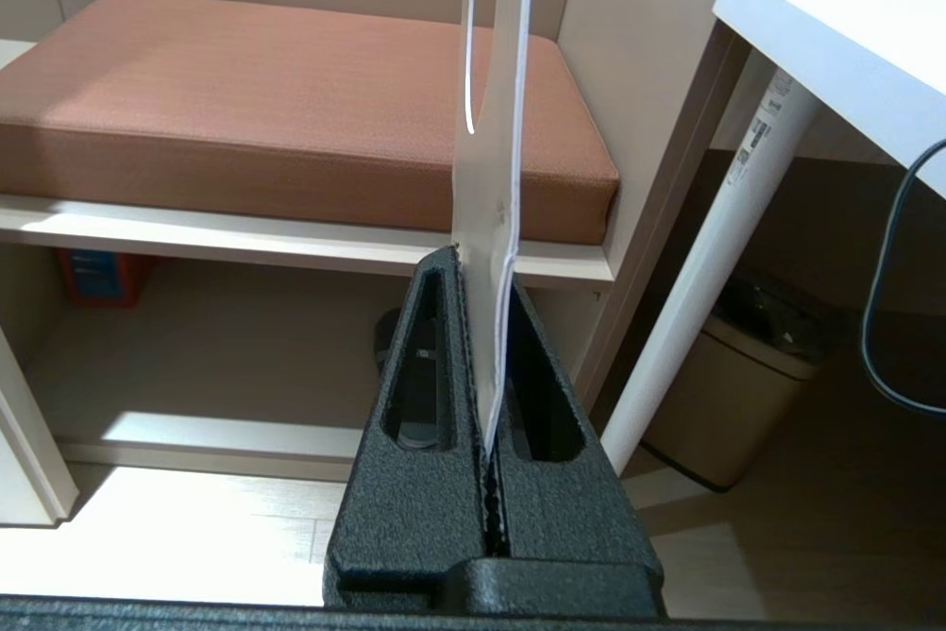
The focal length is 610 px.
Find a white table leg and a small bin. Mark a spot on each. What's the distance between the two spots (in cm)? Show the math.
White table leg: at (785, 111), depth ≈ 43.7 cm
Small bin: at (755, 354), depth ≈ 79.8 cm
Gap in the image plane ≈ 28.0 cm
Depth gap = 79.8 - 43.7 = 36.1 cm
Total distance = √(gap in the image plane² + depth gap²) = √(28.0² + 36.1²) = 45.7 cm
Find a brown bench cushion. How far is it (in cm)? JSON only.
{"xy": [194, 104], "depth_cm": 64.5}
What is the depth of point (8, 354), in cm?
65.7
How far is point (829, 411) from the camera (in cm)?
109.9
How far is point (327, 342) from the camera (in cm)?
102.0
